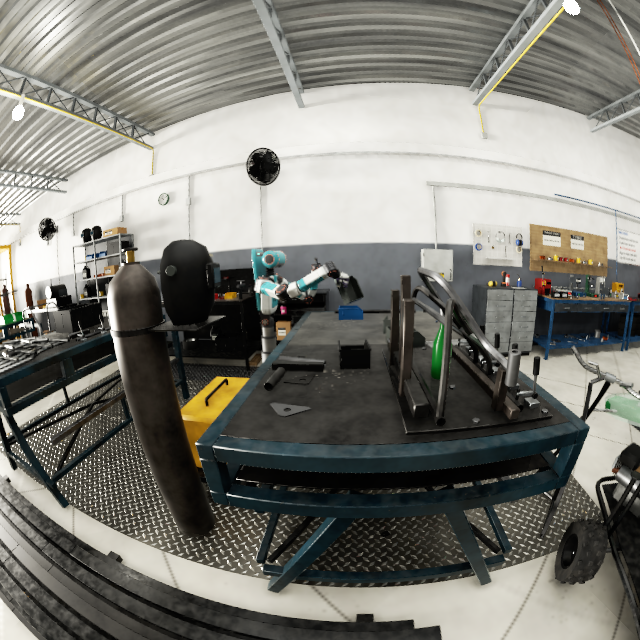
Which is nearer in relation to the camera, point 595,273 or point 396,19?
point 396,19

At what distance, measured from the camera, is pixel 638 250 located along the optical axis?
10.406 ft

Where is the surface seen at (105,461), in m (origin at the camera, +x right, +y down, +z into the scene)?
(-1.681, 1.109, 1.627)

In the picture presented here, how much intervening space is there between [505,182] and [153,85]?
5358 mm

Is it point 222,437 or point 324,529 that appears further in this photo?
point 324,529

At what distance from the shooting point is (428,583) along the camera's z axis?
0.85 metres

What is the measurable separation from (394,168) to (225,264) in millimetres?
2912

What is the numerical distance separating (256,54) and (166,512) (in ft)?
15.19

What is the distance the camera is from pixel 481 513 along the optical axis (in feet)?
3.94

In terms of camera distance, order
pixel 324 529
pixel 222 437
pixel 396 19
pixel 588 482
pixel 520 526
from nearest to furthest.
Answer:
pixel 222 437 → pixel 324 529 → pixel 520 526 → pixel 588 482 → pixel 396 19

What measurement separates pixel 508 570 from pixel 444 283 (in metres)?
1.41

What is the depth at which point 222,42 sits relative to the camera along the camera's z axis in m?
2.09

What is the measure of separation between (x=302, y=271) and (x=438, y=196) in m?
2.29

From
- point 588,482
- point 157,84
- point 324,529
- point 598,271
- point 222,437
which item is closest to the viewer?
point 222,437

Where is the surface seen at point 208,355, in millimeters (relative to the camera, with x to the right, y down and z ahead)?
(-1518, 483, 3707)

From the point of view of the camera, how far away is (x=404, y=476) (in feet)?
2.27

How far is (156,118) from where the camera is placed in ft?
11.26

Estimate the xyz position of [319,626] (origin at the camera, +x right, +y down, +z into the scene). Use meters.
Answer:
(-0.002, 1.169, 0.651)

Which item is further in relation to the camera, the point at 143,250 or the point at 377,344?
the point at 143,250

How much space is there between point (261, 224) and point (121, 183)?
3130mm

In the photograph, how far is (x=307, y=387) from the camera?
94.0 cm

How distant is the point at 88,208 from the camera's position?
4.31m

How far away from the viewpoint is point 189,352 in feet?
12.61
